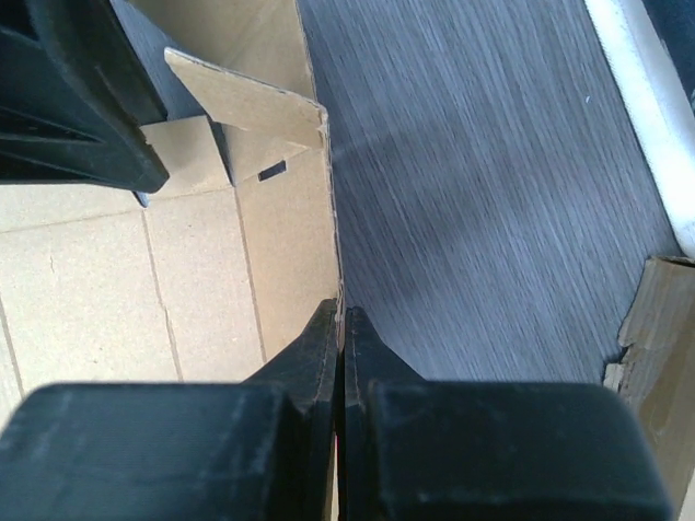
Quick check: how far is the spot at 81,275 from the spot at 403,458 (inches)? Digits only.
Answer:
9.2
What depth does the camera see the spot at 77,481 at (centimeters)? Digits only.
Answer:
3.0
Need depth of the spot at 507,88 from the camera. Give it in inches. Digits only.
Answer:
8.1
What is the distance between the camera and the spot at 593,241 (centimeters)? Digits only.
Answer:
21.4
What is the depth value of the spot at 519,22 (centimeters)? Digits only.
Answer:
20.2
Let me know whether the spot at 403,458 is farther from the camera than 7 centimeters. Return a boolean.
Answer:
False
